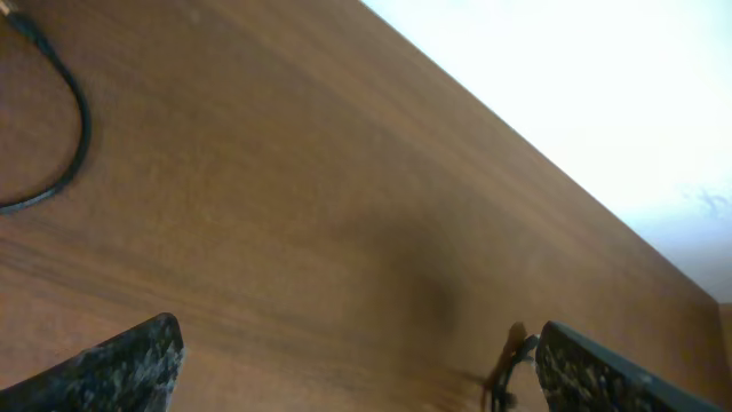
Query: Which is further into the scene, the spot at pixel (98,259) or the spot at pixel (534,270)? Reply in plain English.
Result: My answer is the spot at pixel (534,270).
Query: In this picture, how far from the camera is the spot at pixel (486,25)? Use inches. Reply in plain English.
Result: Roughly 17.8 in from the viewpoint.
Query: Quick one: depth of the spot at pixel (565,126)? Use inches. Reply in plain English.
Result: It's roughly 21.8 in from the lens.
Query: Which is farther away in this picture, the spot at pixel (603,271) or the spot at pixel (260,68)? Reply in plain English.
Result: The spot at pixel (603,271) is more distant.
